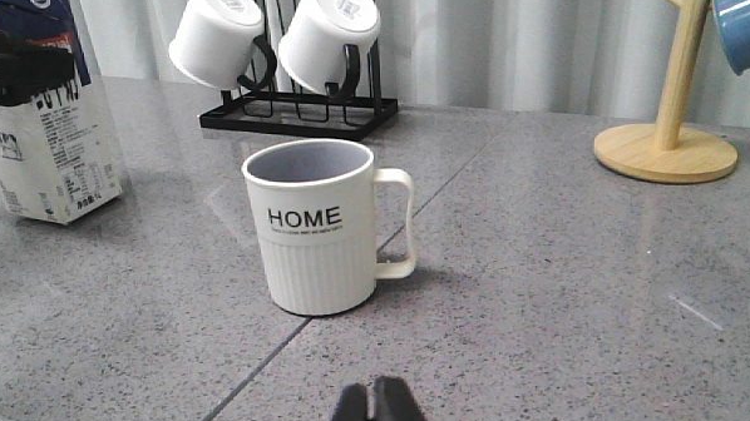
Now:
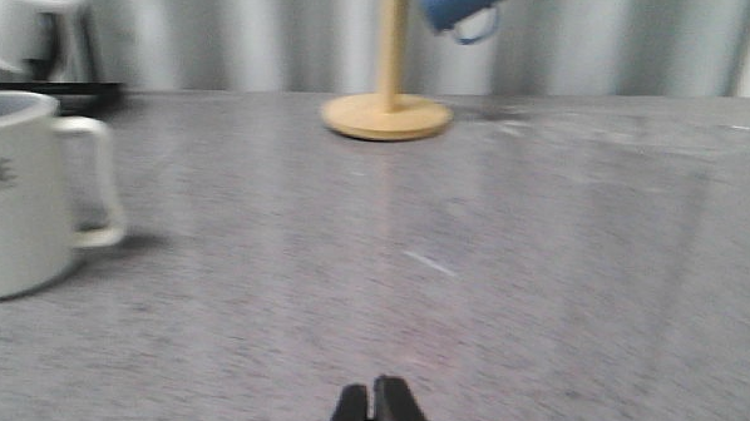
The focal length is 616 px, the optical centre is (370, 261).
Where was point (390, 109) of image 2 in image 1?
[669, 146]
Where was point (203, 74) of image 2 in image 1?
[470, 89]
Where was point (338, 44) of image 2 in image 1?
[611, 64]
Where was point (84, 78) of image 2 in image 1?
[366, 93]
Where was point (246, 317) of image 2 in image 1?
[524, 373]
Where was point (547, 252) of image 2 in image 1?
out of view
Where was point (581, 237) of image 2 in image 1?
out of view
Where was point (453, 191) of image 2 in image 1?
[739, 254]
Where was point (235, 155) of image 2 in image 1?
[502, 187]
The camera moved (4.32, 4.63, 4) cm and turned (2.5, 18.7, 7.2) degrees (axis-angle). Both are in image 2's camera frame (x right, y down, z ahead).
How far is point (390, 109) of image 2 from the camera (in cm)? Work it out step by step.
Match in image 1: (669, 146)
Lens distortion: small
Corrected for the turn = (669, 146) rotated by (-2.5, -18.7, -7.2) degrees = (434, 162)
Disparity in y = 162 - 109 = 53 px
Pixels from centre = 162 - 261 = -99 px
Depth = (focal length * move down - pixels from centre * move ahead) / disparity = (616 * 4.63 - (-99) * 4) / 53 = (2852.08 - (-396)) / 53 = 3248.08 / 53 = 61.3 cm
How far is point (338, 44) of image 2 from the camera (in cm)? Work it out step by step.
Match in image 1: (611, 64)
Lens distortion: small
Corrected for the turn = (611, 64) rotated by (-2.5, -18.7, -7.2) degrees = (375, 90)
Disparity in y = 90 - 44 = 46 px
Pixels from centre = 90 - 261 = -171 px
Depth = (focal length * move down - pixels from centre * move ahead) / disparity = (616 * 4.63 - (-171) * 4) / 46 = (2852.08 - (-684)) / 46 = 3536.08 / 46 = 76.9 cm
